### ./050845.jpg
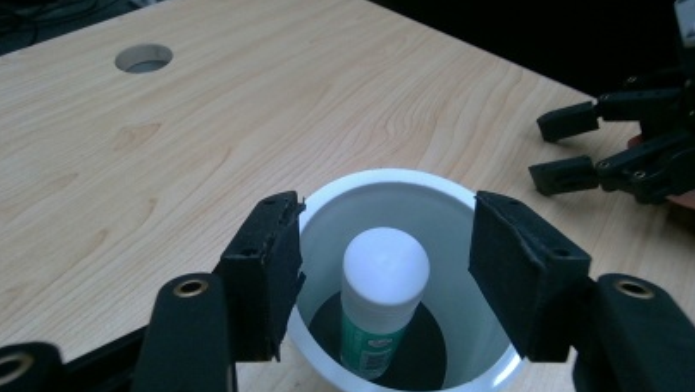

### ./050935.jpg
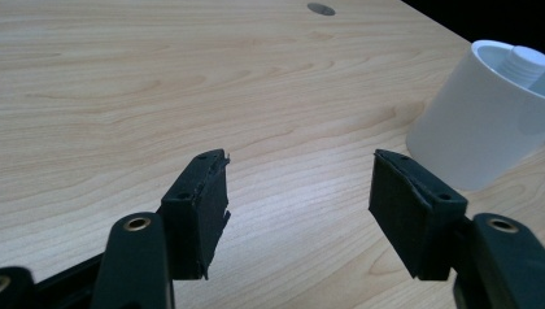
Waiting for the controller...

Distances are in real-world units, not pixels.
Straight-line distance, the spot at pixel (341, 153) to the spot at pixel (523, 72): 13.6 centimeters.
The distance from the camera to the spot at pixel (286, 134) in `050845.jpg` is 29.4 centimeters.
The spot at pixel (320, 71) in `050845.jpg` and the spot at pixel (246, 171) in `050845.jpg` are 13.8 centimeters apart.
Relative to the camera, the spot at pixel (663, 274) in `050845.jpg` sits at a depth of 23.6 centimeters.
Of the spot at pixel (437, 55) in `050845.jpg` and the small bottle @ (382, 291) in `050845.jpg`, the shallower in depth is the small bottle @ (382, 291) in `050845.jpg`.
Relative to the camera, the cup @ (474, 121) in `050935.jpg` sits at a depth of 20.8 centimeters.
